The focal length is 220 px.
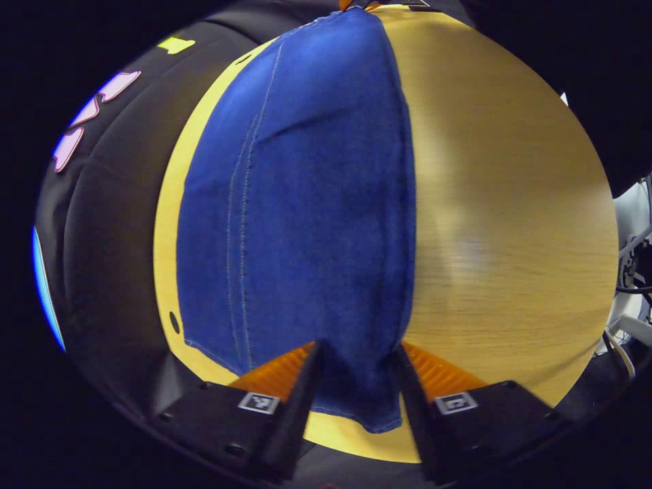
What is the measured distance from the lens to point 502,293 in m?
0.10

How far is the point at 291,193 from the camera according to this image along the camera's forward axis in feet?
0.57

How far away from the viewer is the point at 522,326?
0.278 feet

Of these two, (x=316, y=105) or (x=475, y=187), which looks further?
(x=316, y=105)

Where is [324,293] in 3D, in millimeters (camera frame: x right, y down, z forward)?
(-2, 40, 157)

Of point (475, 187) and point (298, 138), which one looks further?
point (298, 138)

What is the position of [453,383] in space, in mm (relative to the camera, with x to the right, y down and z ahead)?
(56, 75, 69)

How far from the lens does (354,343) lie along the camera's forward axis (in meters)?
0.14

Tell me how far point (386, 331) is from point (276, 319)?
0.10 metres

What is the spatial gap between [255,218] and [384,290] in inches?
5.36

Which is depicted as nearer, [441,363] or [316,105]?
[441,363]

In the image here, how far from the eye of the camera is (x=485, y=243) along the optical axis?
0.10m

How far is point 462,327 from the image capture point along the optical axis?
107mm

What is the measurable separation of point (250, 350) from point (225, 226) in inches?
6.02

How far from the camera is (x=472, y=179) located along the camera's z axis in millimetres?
106

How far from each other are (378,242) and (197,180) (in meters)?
0.27

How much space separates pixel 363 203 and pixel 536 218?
11.7cm

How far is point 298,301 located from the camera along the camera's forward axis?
6.60 inches

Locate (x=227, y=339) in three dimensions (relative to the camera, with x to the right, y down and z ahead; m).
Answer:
(-0.124, 0.128, 0.222)

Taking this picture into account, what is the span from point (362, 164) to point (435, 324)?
0.443 ft

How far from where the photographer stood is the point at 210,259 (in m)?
0.24
